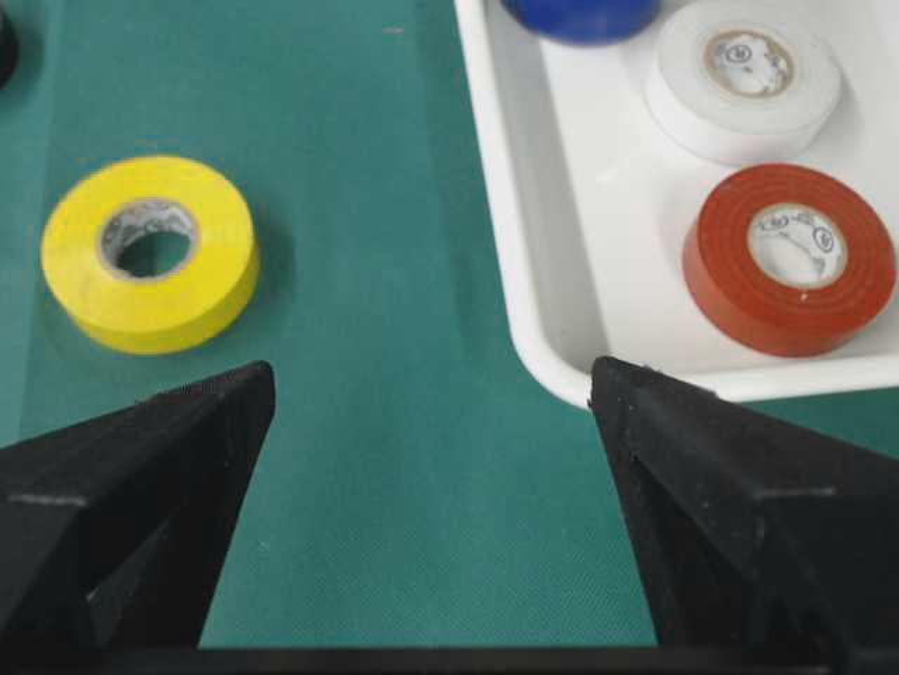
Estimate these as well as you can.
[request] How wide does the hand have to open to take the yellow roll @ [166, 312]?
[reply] about 7.1 centimeters
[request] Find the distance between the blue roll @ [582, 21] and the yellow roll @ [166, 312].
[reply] about 20.5 centimeters
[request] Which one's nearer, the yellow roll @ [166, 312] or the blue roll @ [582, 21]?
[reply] the yellow roll
